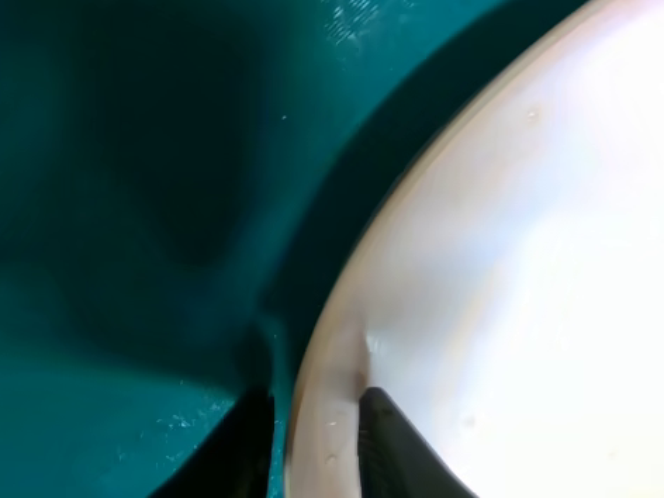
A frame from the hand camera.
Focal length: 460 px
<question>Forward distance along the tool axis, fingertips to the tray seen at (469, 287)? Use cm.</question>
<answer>1.2</answer>
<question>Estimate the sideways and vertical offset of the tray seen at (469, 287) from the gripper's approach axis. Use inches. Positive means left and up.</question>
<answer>-1.3, 0.9</answer>
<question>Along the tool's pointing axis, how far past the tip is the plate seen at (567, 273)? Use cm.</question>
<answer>1.6</answer>
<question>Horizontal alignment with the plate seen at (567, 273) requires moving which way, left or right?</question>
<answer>right</answer>
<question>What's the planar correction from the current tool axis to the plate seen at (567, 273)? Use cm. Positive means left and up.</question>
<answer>-5.6, 2.3</answer>
